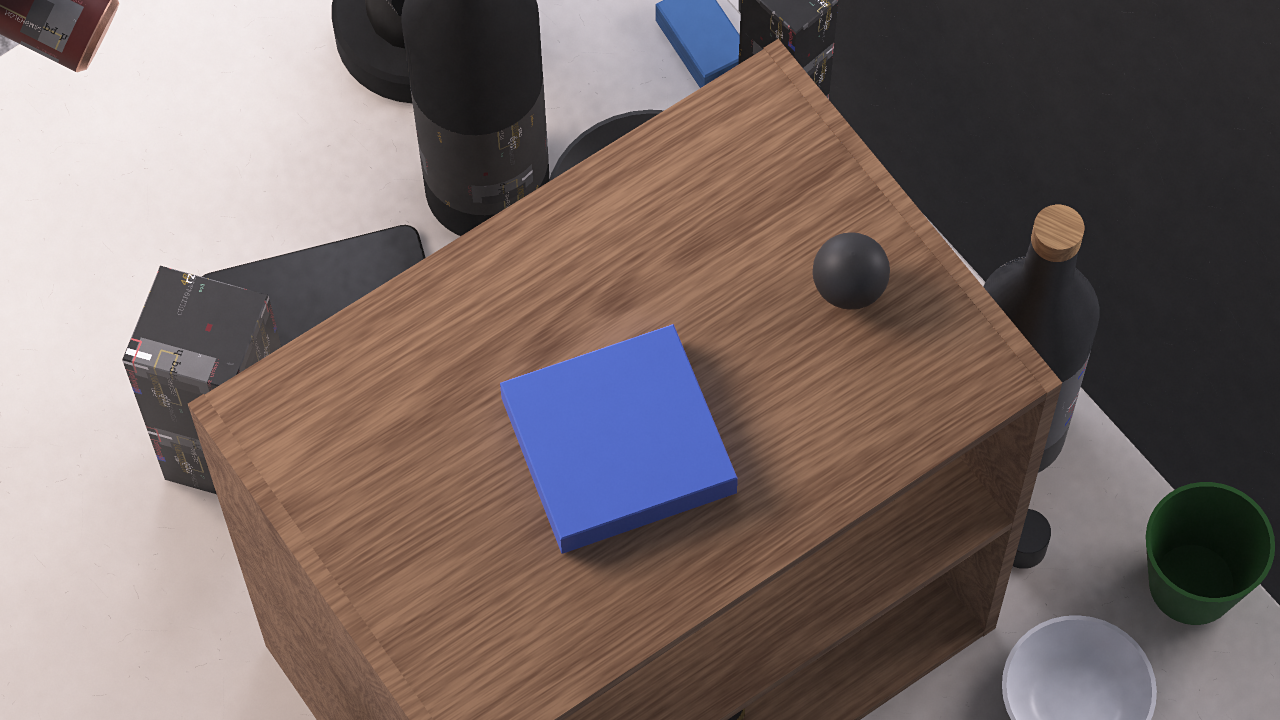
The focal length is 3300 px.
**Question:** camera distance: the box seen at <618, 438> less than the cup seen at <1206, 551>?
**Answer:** Yes

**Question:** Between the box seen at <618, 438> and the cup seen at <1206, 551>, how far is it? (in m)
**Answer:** 0.58 metres

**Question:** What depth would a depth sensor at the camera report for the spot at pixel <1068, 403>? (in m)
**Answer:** 2.14 metres

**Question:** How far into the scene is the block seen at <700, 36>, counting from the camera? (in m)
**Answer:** 2.34 metres

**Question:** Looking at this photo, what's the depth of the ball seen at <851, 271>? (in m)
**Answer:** 1.81 metres

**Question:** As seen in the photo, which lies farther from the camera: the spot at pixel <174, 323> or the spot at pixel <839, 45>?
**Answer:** The spot at pixel <839, 45>

